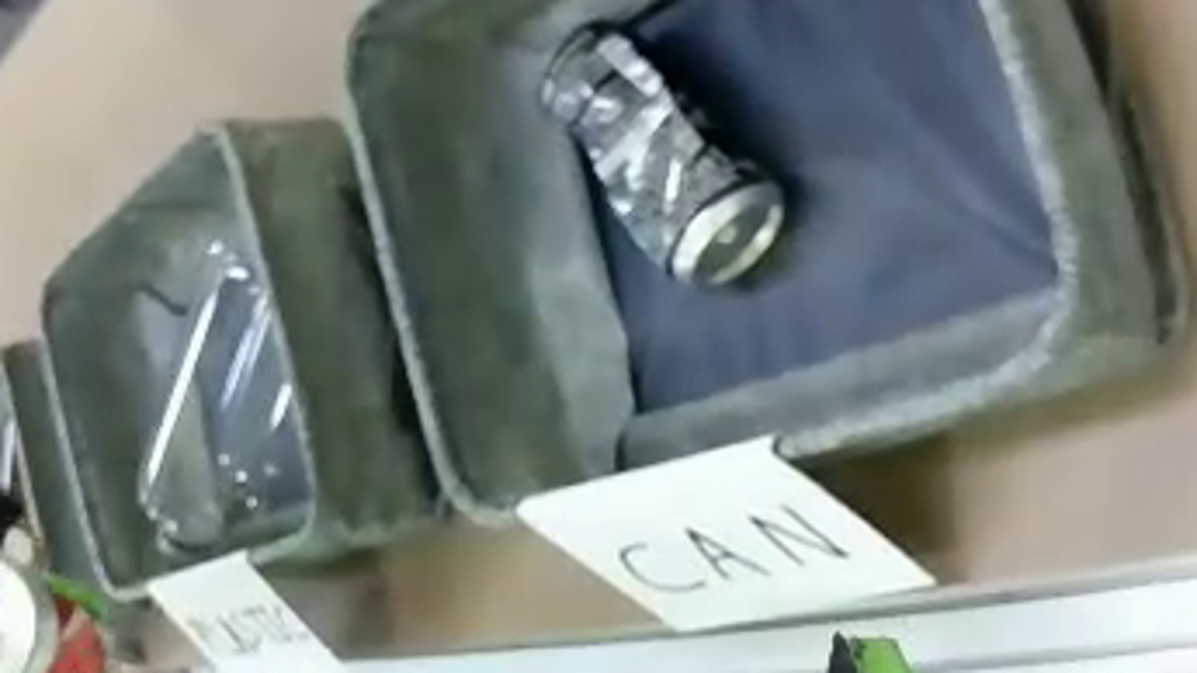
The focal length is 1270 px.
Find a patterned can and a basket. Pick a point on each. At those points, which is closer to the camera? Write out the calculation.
Patterned can: at (660, 157), depth ≈ 46.4 cm
Basket: at (1066, 60), depth ≈ 31.6 cm
Compare the depths: 31.6 < 46.4
Answer: basket
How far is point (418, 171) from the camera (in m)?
0.54
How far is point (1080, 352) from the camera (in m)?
0.31
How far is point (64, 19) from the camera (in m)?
1.06
